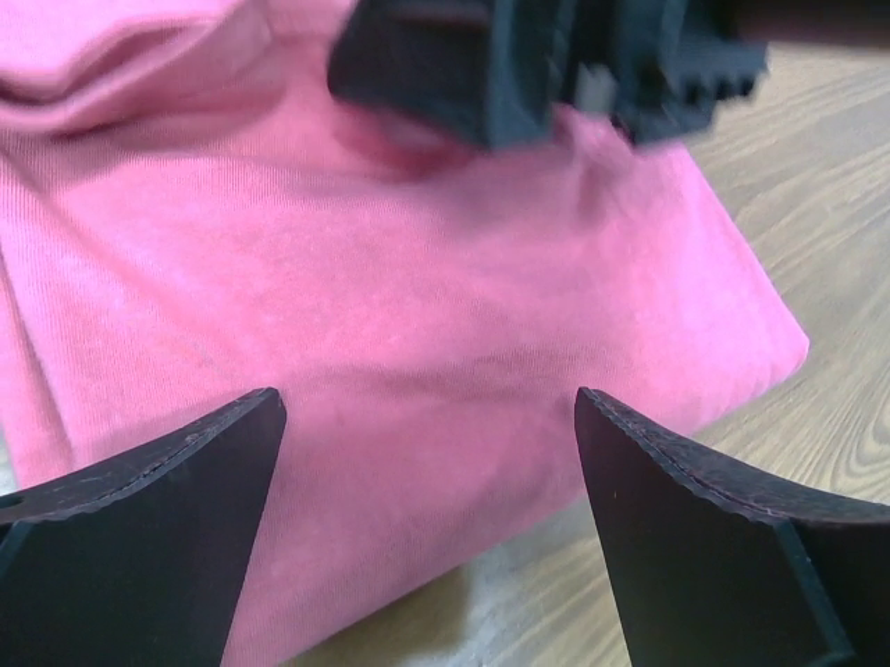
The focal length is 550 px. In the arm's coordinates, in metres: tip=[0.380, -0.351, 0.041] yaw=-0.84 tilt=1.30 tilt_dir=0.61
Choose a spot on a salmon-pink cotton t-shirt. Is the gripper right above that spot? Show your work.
Salmon-pink cotton t-shirt: at (417, 320)
Spot straight below the gripper: (411, 412)
Gap right in the image ≈ 0.001 m
Gap up in the image ≈ 0.029 m
Image right, in the arm's axes = (cos(yaw), sin(yaw)) = (cos(-0.84), sin(-0.84)) = (0.667, -0.745)
Image up, in the arm's axes = (-sin(yaw), cos(yaw)) = (0.745, 0.667)
Move = gap right × image right + gap up × image up = 0.001 × (0.667, -0.745) + 0.029 × (0.745, 0.667) = (0.022, 0.019) m
Goal = tip + move = (0.380, -0.351) + (0.022, 0.019) = (0.402, -0.332) m
Distance to move = √(0.022² + 0.019²) = 0.029 m
Lined up (within 0.02 m)? 0.029 ≥ 0.02, so no
